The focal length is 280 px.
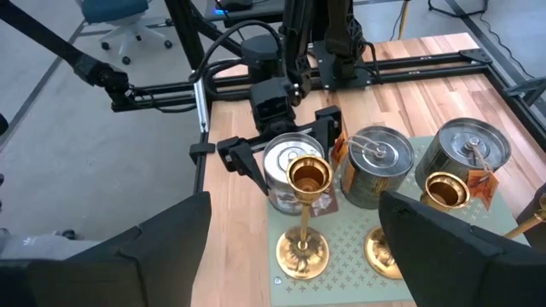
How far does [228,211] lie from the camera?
0.57 m

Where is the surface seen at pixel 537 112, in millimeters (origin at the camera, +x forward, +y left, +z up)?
(633, -616, 101)

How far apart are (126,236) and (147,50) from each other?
271.9 centimetres

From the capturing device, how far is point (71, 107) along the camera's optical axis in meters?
2.15

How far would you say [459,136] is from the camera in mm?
332

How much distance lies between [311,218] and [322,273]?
72mm

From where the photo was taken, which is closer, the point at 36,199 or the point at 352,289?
the point at 352,289

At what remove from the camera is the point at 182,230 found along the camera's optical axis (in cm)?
7.8

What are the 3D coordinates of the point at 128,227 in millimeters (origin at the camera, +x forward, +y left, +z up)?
(1503, 779, -392)

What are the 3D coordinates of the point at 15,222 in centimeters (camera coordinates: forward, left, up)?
(159.4, 148.5, -38.7)

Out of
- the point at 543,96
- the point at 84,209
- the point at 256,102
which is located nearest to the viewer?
the point at 256,102

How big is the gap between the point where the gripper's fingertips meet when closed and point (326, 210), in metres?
0.29

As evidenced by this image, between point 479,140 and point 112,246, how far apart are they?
390 millimetres

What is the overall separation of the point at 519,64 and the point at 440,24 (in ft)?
2.21

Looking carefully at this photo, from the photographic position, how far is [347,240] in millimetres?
360

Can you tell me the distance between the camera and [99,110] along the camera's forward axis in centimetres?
209.6

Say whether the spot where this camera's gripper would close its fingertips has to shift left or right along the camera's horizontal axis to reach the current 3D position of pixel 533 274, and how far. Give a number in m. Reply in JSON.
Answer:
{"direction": "right", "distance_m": 0.039}

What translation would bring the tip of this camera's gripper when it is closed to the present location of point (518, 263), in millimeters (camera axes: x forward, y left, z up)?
(-54, -39, -3)

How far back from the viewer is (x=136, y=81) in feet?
7.07

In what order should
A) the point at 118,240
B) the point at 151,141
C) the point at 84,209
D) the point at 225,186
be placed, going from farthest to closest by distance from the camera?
the point at 151,141 → the point at 84,209 → the point at 225,186 → the point at 118,240

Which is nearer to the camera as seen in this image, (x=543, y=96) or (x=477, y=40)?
(x=543, y=96)

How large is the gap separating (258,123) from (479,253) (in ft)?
1.17

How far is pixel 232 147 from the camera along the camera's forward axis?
39.2cm

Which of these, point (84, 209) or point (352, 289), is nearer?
point (352, 289)

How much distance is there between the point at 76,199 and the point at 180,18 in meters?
1.57

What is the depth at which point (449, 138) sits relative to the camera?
13.05 inches

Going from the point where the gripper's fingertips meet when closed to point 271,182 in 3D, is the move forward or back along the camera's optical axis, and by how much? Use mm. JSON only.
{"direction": "forward", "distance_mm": 221}
